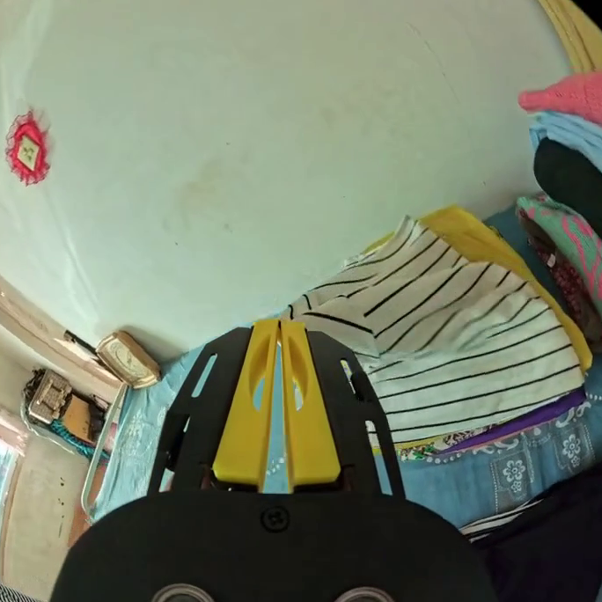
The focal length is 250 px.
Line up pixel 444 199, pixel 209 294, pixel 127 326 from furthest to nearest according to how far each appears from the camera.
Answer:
pixel 127 326, pixel 209 294, pixel 444 199

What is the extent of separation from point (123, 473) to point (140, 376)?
713mm

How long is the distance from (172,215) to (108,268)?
531 millimetres

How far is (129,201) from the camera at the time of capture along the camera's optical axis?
0.785 meters

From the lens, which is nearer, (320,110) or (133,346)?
(320,110)

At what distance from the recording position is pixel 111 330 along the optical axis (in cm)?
137.3

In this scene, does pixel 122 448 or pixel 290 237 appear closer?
pixel 290 237

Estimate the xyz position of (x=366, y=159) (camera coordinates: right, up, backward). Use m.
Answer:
(0.209, 0.443, -0.703)

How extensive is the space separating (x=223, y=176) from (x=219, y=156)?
0.070 m

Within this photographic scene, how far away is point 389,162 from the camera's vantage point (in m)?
0.702

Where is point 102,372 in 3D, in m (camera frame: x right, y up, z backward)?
(-2.295, -0.777, -2.194)

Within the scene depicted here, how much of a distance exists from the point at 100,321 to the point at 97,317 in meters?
0.044

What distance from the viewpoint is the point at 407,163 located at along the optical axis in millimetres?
698

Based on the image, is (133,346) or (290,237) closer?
(290,237)

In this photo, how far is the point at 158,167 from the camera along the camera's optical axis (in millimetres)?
709

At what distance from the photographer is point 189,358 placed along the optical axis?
1.373m

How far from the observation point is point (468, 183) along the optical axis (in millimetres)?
714

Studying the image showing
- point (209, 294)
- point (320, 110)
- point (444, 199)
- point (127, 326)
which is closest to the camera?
point (320, 110)

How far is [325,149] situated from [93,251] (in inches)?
44.27

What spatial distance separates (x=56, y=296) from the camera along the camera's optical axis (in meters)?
1.162

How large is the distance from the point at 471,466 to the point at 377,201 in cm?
80.2

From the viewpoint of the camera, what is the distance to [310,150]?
69.1 cm

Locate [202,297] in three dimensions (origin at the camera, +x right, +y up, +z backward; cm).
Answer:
(-47.1, 2.2, -113.2)
